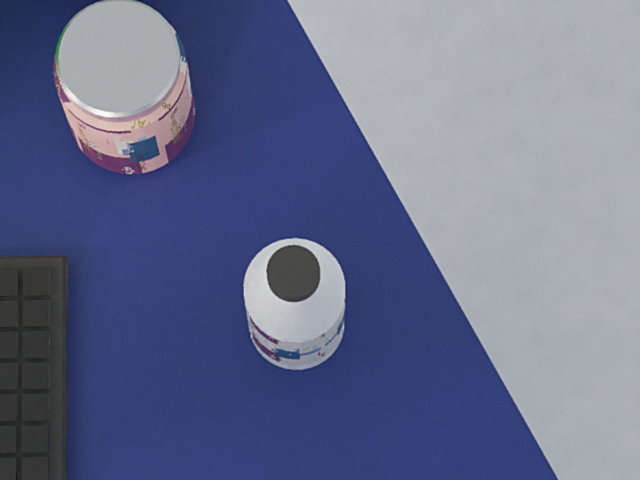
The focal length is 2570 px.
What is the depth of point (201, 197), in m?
1.57
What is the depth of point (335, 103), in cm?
158.7
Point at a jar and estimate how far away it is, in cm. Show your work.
Position in the image: (124, 86)
Opposite edges: (62, 102), (187, 70)
Size in the image = √((187 − 62)² + (102 − 70)²) = 129 px
Physical size ≈ 7.4 cm
Distance = focal length × physical size / size in the image = 2570 × 7.4 / 129 = 147.4 cm
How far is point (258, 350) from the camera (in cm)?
154.8
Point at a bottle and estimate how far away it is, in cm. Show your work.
Position in the image: (295, 303)
Opposite edges: (245, 304), (344, 304)
Size in the image = 344 − 245 = 99 px
Physical size ≈ 5.6 cm
Distance = focal length × physical size / size in the image = 2570 × 5.6 / 99 = 145.4 cm
